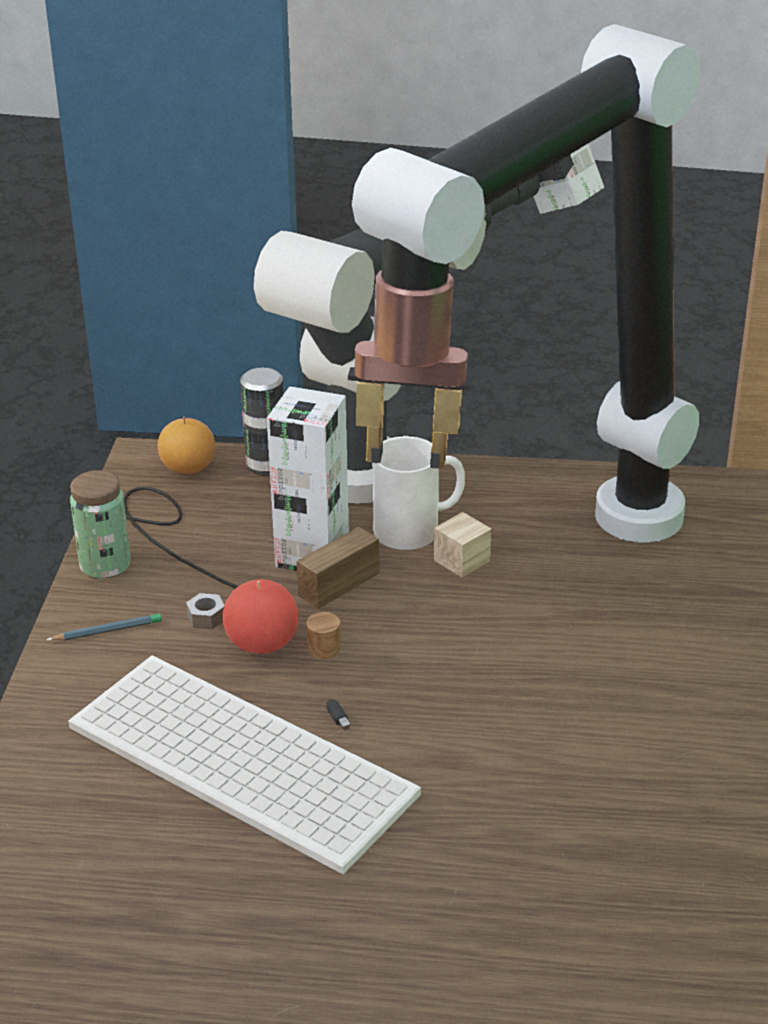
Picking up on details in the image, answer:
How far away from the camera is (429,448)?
200.9 centimetres

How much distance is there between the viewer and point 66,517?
368.3cm

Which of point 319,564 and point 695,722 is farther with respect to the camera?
point 319,564

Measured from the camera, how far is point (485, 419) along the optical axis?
400.4 cm

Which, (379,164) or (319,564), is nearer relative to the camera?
(379,164)

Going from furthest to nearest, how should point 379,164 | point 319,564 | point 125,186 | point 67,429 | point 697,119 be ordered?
point 697,119, point 67,429, point 125,186, point 319,564, point 379,164

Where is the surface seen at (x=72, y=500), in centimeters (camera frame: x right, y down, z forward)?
(-35.9, -1.3, 193.1)

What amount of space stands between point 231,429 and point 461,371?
2378mm

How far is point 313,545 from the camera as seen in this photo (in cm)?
195.4

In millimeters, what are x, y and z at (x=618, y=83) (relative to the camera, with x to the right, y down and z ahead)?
(229, -418, 1634)

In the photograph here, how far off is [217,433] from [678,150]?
6.689ft

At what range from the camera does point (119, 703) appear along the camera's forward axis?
176.9 centimetres

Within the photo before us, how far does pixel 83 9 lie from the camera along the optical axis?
339.2cm

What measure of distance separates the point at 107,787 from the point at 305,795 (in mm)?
204

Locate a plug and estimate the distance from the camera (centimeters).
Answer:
(337,714), 175.7 centimeters

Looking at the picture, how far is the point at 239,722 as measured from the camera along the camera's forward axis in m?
1.742

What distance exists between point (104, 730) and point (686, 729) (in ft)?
1.989

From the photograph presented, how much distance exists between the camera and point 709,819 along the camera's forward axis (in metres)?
1.645

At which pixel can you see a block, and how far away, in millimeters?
(338, 567), 1918 millimeters
